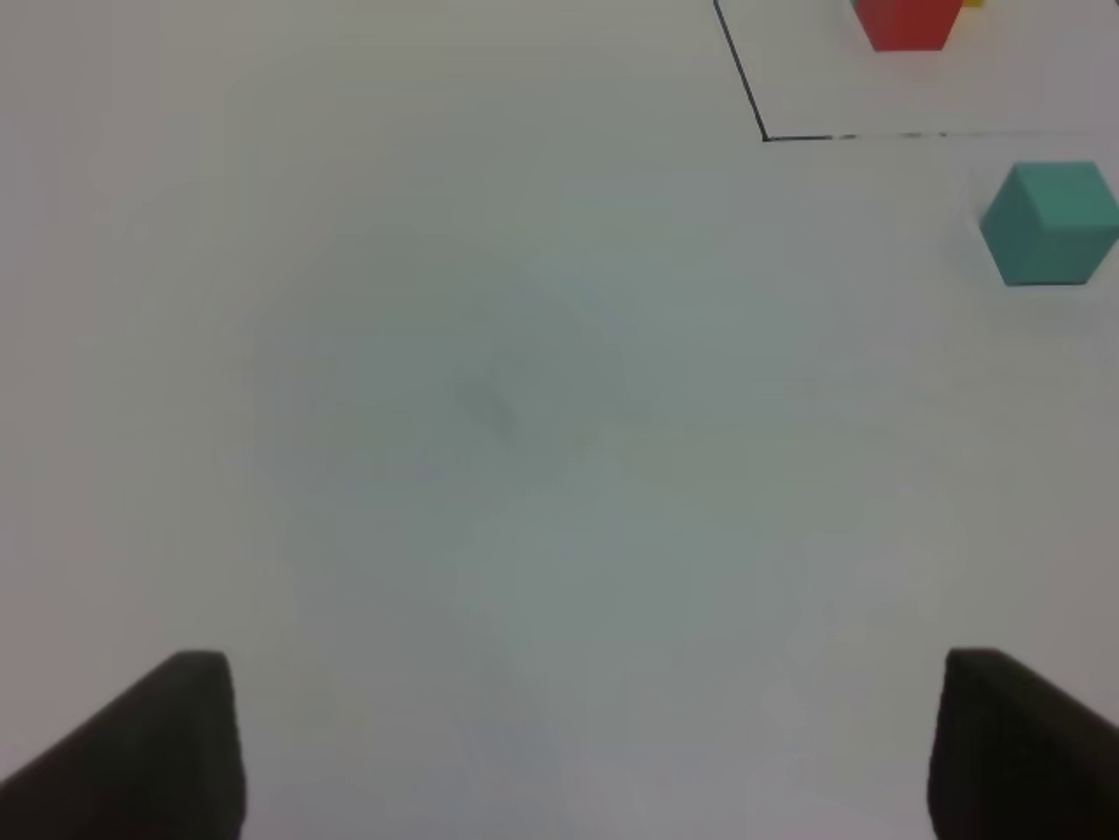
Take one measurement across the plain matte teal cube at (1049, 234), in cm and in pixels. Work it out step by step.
Actual size ≈ 5.1 cm
Edge pixels: (1049, 163), (1049, 284)
Size in the image = 284 − 163 = 121 px
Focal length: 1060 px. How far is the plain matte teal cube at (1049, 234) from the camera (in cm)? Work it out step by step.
Distance = focal length × actual size / size in the image = 1060 × 5.1 / 121 = 44.7 cm
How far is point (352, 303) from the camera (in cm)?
44.1
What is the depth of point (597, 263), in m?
0.462
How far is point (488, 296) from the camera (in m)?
0.447
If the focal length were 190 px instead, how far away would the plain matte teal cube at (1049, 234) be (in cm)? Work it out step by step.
Distance = focal length × actual size / size in the image = 190 × 5.1 / 121 = 8.0 cm
